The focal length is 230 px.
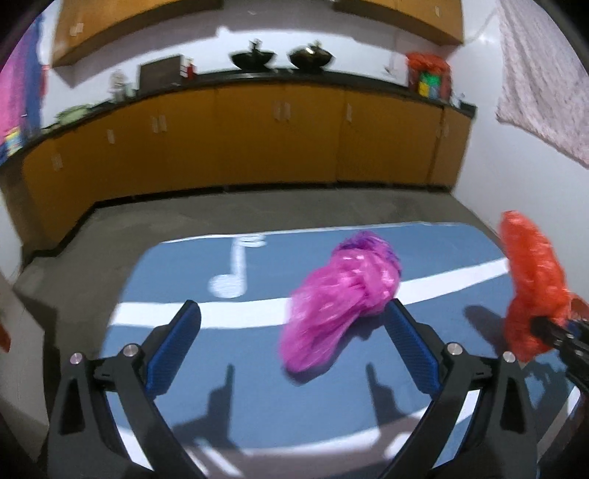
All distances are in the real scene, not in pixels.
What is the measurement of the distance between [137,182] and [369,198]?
5.273 ft

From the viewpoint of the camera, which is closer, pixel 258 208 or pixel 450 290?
pixel 450 290

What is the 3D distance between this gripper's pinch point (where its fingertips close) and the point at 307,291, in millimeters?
22

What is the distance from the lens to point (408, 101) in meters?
1.148

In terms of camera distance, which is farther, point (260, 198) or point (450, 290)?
point (260, 198)

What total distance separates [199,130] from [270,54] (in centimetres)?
66.0

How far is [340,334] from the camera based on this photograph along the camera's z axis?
0.148 meters

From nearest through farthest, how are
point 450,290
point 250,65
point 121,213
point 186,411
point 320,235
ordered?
point 186,411 → point 450,290 → point 320,235 → point 250,65 → point 121,213

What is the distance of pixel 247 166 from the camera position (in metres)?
1.336

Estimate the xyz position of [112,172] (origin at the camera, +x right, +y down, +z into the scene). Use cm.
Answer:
(-127.8, -48.1, 115.7)

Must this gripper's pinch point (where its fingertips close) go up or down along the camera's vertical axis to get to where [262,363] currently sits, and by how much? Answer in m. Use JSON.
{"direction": "down", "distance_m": 0.060}

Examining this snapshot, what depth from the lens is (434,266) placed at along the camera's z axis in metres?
0.242

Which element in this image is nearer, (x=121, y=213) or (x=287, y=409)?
(x=287, y=409)

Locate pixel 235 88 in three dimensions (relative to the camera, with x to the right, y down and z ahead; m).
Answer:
(-0.328, -0.851, 1.027)

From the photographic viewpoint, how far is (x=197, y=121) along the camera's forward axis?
1.103 metres

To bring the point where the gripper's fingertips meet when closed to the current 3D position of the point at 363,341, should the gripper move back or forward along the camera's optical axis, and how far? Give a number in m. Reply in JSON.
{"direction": "forward", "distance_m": 0.041}

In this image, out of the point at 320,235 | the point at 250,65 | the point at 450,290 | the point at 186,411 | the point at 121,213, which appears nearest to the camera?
the point at 186,411

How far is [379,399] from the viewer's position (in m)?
0.130

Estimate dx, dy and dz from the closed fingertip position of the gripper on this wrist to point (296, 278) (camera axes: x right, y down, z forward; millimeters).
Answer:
(3, 4, 99)

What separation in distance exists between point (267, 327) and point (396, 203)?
148.3cm

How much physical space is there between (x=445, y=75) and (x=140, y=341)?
2.374 meters

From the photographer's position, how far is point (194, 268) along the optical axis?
9.26 inches

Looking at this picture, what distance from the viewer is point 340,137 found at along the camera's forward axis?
4.225ft

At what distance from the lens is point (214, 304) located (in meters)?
0.199

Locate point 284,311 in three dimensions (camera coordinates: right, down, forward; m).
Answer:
(-0.009, 0.064, 0.197)

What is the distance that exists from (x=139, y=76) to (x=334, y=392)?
2.150 metres

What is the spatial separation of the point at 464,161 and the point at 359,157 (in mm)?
1018
